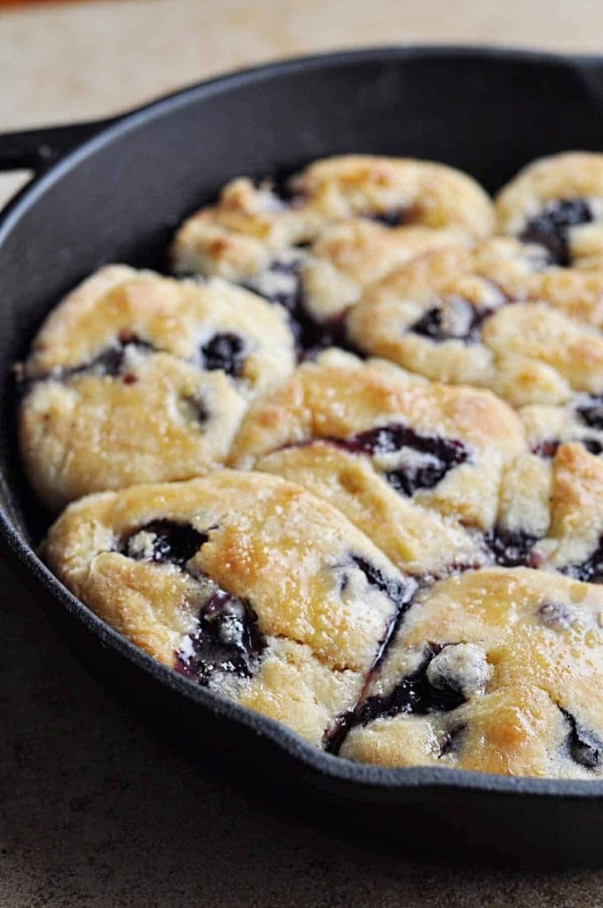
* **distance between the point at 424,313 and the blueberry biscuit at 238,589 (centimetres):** 10.4
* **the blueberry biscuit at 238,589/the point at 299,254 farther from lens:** point at 299,254
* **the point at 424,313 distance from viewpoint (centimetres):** 42.3
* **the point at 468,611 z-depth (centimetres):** 35.3
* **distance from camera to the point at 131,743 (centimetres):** 38.0
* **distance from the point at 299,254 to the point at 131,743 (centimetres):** 14.7
